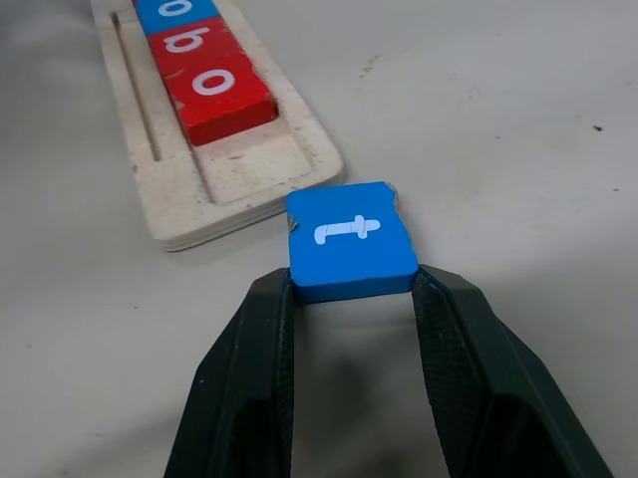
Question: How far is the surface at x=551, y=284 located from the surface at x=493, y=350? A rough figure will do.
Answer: ~5 cm

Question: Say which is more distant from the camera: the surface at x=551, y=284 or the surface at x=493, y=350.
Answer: The surface at x=551, y=284

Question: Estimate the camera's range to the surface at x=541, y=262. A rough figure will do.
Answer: ~10 cm

